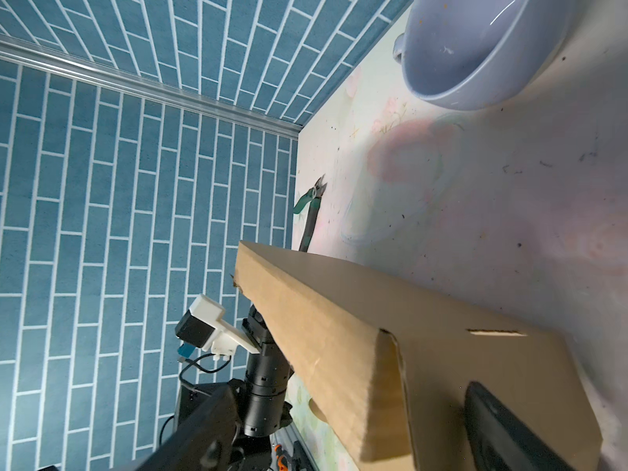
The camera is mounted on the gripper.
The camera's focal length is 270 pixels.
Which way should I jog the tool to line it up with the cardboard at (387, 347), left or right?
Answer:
Hmm, right.
